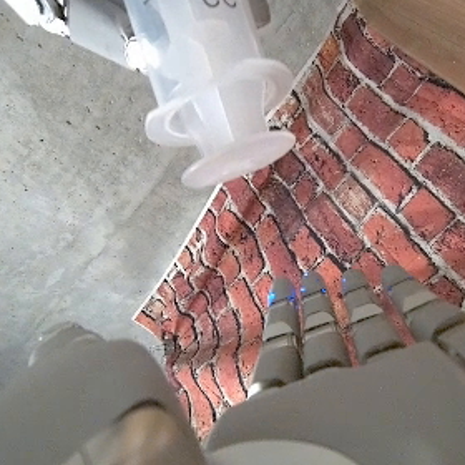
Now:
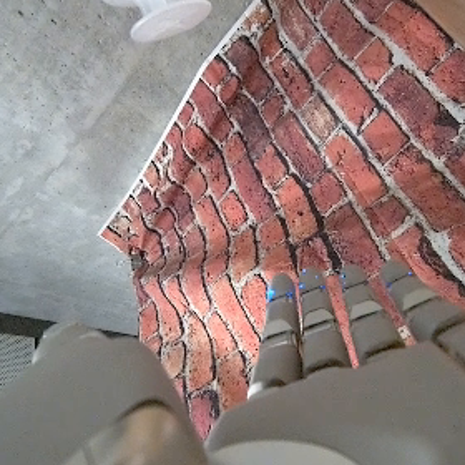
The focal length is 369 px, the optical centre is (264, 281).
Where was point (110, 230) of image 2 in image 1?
[144, 313]
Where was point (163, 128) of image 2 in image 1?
[197, 214]
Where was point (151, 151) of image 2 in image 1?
[186, 236]
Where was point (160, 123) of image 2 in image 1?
[194, 210]
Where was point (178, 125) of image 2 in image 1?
[211, 211]
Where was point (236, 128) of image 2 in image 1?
[269, 211]
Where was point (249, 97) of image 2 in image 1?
[281, 180]
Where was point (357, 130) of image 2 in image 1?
[396, 208]
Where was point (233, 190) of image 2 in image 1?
[267, 272]
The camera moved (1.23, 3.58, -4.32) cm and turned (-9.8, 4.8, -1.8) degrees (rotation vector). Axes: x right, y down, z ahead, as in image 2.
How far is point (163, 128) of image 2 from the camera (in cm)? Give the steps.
Match in image 1: (197, 214)
Lens distortion: small, but non-square pixels can throw off triangulation
Estimated depth ≈ 102.2 cm
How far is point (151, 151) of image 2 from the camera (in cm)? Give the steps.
Match in image 1: (186, 236)
Lens distortion: small, but non-square pixels can throw off triangulation
Estimated depth ≈ 107.2 cm
